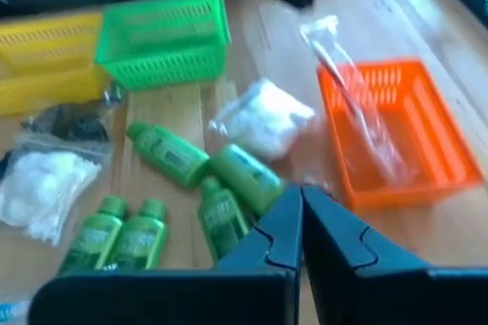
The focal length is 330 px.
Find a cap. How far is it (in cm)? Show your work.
Pixel: (113, 207)
Endpoints: (101, 202), (126, 209)
Apparent size = √((126 − 101)² + (209 − 202)²) = 26 px
Real size ≈ 2.2 cm
Distance from the camera = focal length × real size / apparent size = 330 × 2.2 / 26 = 27.9 cm
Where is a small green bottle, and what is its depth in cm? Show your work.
Pixel: (139, 244)
Endpoints: (121, 230), (163, 246)
Apparent size = √((163 − 121)² + (246 − 230)²) = 45 px
Real size ≈ 3.8 cm
Distance from the camera = focal length × real size / apparent size = 330 × 3.8 / 45 = 27.9 cm
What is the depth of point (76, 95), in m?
0.378
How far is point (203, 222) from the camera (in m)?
0.285
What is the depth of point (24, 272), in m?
0.282
